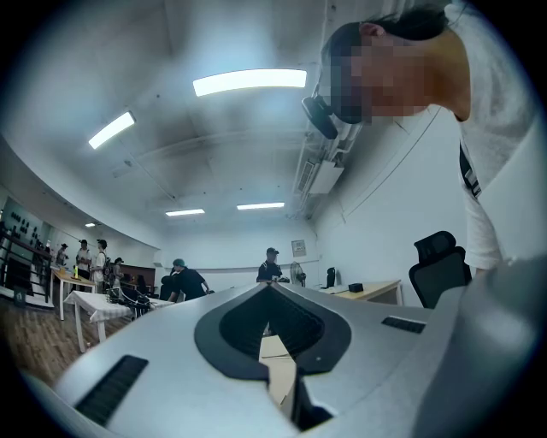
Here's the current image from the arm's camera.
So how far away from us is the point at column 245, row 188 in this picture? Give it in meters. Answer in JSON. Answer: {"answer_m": 3.53}
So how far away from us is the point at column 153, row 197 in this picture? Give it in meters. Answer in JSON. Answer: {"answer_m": 3.21}
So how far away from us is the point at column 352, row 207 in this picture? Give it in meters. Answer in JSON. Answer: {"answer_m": 2.46}
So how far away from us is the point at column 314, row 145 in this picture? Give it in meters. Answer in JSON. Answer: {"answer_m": 2.25}
